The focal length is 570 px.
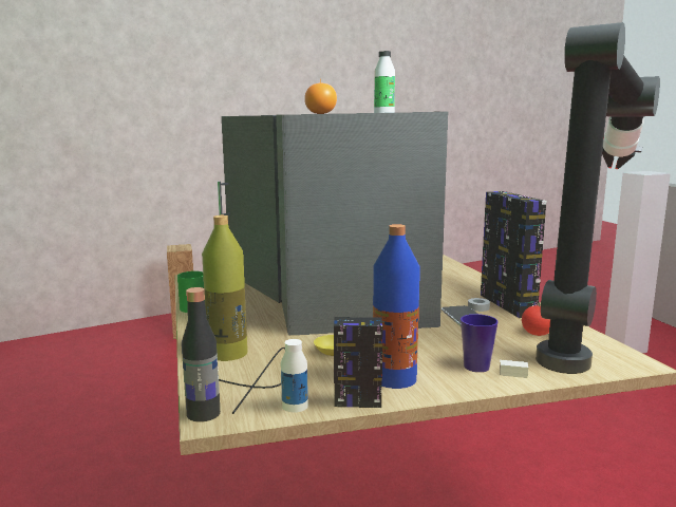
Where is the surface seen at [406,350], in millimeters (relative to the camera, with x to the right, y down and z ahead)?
(129, 184, 1098)

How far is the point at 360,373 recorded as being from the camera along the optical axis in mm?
1024

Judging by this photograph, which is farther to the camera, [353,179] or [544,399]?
[353,179]

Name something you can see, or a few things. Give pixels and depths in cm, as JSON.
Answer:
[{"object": "box", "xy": [512, 250], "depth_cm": 150.2}, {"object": "cup", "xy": [477, 341], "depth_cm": 116.3}]

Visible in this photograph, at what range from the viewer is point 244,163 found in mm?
1686

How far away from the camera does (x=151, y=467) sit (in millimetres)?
2094

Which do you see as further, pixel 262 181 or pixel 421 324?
pixel 262 181

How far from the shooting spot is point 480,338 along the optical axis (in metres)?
1.159

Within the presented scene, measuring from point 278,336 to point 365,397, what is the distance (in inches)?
15.55

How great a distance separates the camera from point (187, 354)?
3.152ft

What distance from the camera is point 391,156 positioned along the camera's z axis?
1.317 meters

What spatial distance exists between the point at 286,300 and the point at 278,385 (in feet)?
0.963

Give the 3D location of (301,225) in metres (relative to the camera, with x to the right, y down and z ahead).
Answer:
(-0.084, -0.065, 1.321)

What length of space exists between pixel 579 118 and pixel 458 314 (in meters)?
0.588

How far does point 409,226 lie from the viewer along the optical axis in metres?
1.362

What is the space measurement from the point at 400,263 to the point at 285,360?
0.274m

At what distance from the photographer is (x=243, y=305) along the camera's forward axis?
4.061 feet

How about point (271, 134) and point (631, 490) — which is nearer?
point (271, 134)
